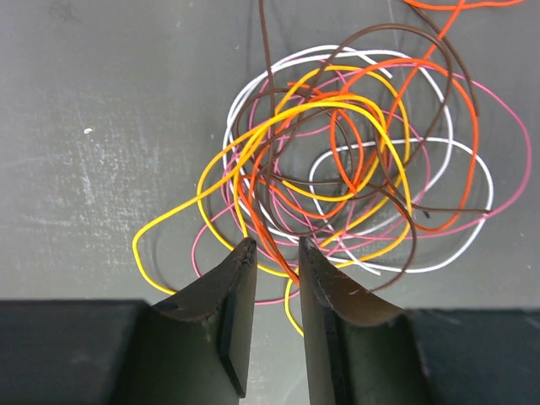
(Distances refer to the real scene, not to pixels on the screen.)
[request] How far would I have to move to get from point (369, 35) to point (25, 146) in a straight line?
[reply] 184 mm
[request] What's the range from the camera to point (25, 146)?
[reply] 168 mm
[request] How far is point (246, 18) to point (418, 67)?
[reply] 89 mm
